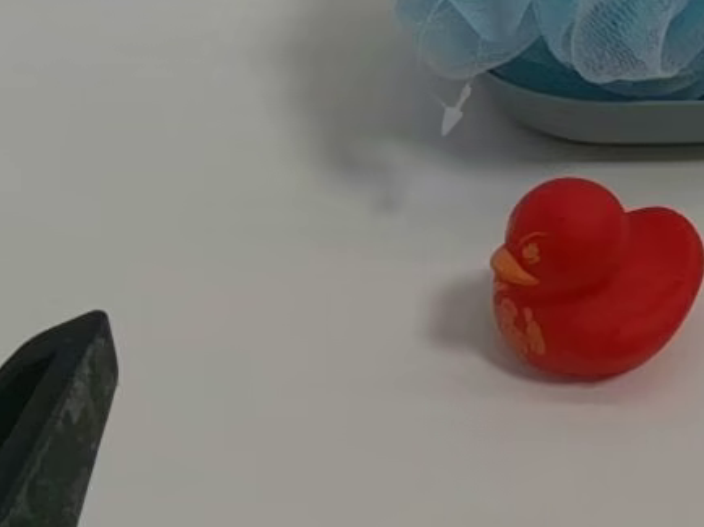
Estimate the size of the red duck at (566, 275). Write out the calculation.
Real size ≈ 4.4 cm
Edge pixels: (497, 251), (684, 317)
Apparent size = √((684 - 497)² + (317 - 251)²) = 198 px
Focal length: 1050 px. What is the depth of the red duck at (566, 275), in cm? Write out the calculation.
Distance = focal length · real size / apparent size = 1050 · 4.4 / 198 = 23.3 cm
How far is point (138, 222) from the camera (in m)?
0.295
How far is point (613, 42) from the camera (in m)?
0.254
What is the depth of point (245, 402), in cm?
24.3
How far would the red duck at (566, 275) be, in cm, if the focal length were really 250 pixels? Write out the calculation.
Distance = focal length · real size / apparent size = 250 · 4.4 / 198 = 5.6 cm
